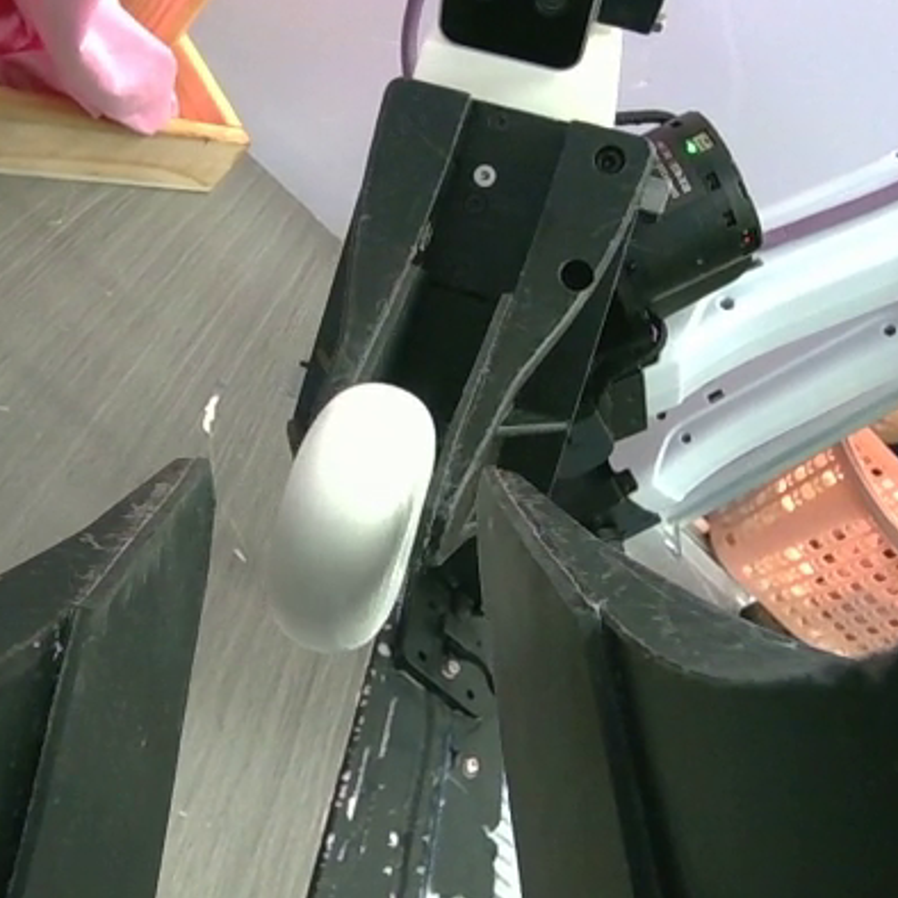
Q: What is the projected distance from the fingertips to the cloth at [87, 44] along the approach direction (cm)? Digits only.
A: 31.0
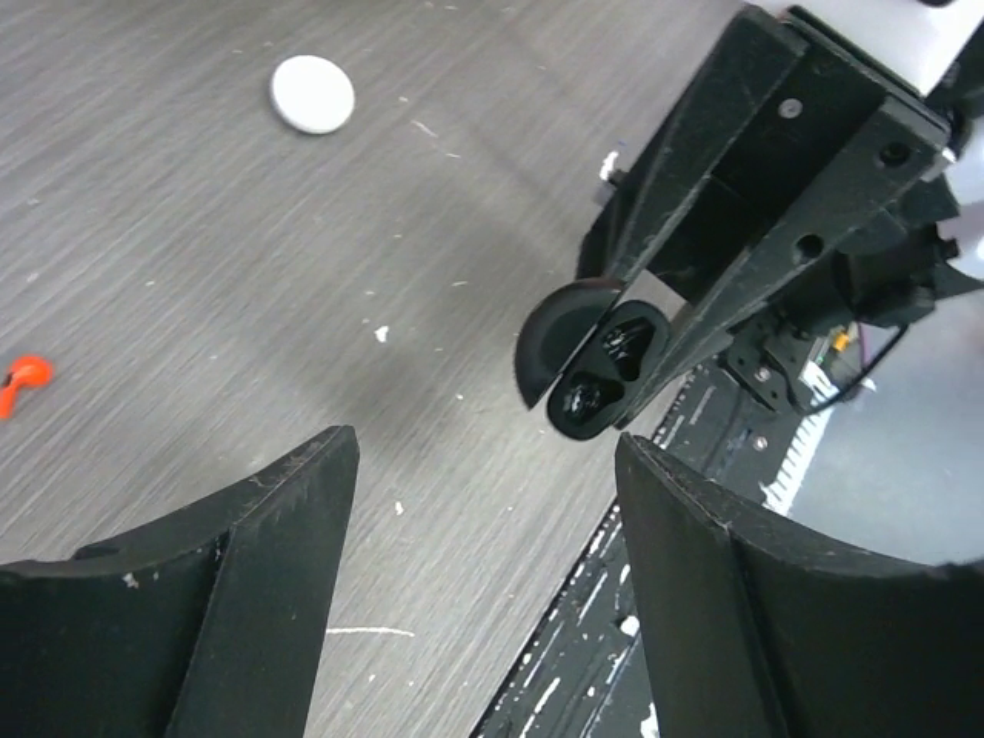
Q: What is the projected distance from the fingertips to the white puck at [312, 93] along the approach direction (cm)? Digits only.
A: 28.9
